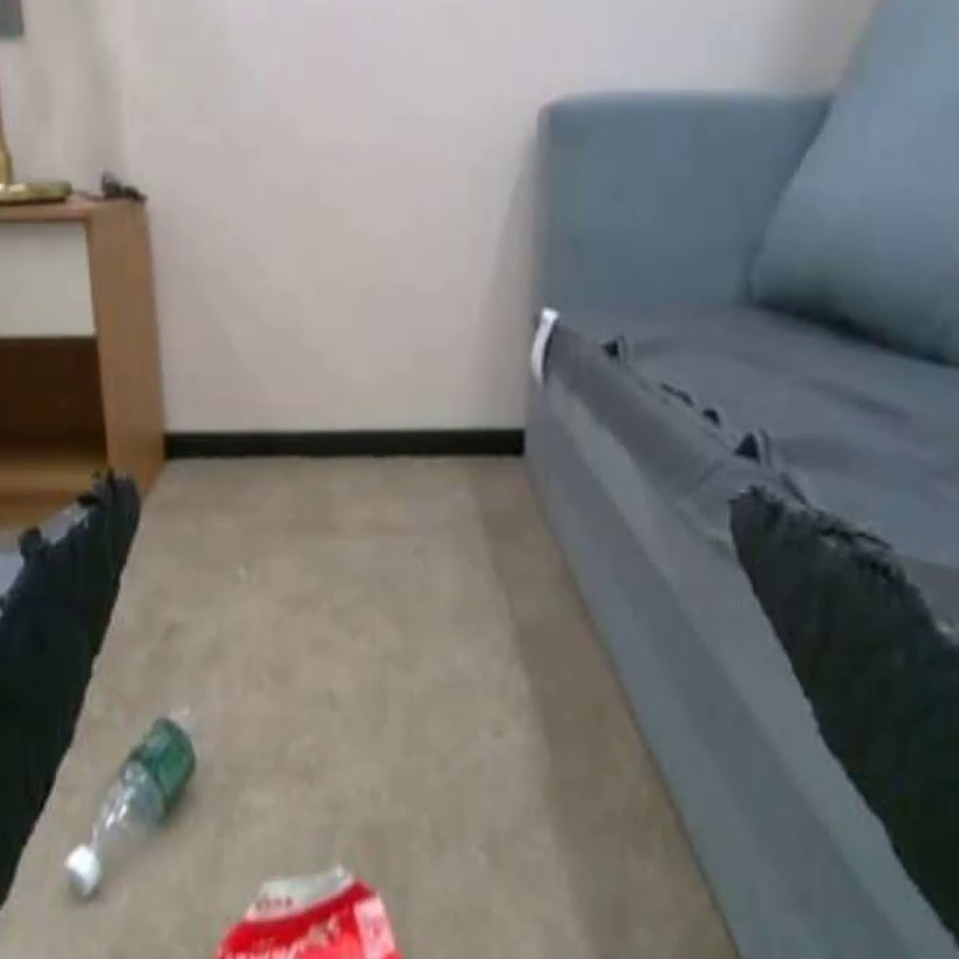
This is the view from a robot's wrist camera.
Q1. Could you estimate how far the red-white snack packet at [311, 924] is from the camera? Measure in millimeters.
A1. 598mm

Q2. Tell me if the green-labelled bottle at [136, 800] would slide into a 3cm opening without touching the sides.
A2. no

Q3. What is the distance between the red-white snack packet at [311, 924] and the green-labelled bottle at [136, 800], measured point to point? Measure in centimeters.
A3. 22.2cm

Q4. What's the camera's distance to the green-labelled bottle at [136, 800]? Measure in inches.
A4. 28.1in

